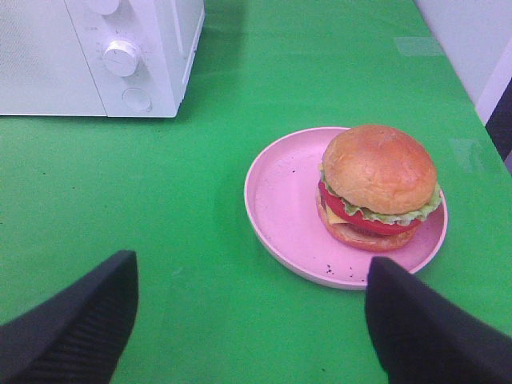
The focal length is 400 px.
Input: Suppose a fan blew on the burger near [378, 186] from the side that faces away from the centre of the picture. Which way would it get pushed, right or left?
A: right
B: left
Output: B
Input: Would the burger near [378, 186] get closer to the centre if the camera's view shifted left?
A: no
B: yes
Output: A
